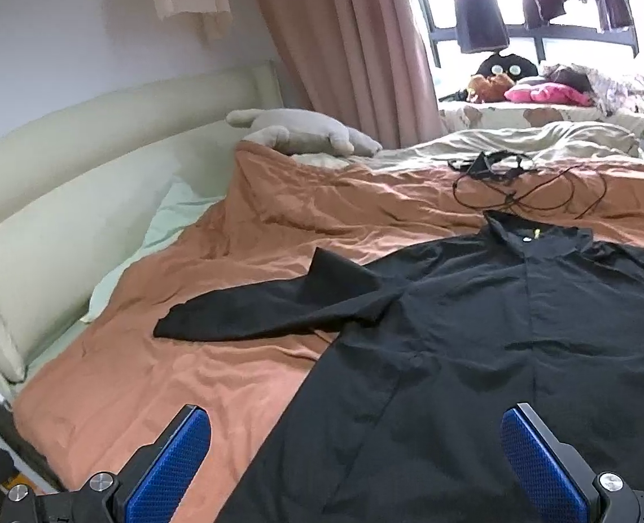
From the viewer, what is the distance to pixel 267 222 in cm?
101.8

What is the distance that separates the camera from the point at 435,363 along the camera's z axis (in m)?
0.39

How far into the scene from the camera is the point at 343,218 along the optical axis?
2.974 ft

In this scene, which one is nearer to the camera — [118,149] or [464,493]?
[464,493]

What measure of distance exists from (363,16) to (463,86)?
2.587 ft

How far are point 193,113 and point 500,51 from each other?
183.3 centimetres

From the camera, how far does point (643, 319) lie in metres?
0.33

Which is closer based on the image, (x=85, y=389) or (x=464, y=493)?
(x=464, y=493)

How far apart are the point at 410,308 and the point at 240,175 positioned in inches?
31.41

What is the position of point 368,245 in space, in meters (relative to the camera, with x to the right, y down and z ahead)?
(0.105, -0.036, 0.788)

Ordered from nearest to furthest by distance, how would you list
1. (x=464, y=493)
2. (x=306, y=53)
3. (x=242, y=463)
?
(x=464, y=493)
(x=242, y=463)
(x=306, y=53)

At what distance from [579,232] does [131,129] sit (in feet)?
4.69

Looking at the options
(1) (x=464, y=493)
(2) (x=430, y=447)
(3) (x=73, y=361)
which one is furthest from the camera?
(3) (x=73, y=361)

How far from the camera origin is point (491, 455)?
253 millimetres

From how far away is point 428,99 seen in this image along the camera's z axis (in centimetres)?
148.8

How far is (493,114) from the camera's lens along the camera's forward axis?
143.5 centimetres

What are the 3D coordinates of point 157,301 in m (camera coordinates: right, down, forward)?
(-0.417, 0.089, 0.812)

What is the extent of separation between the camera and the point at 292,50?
62.81 inches

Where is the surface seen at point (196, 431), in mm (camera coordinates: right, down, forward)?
(-42, 53, 98)

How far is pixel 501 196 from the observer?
0.76 metres

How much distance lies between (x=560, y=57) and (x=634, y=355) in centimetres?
243.2

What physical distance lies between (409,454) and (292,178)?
0.91 metres

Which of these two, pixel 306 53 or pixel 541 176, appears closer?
pixel 541 176
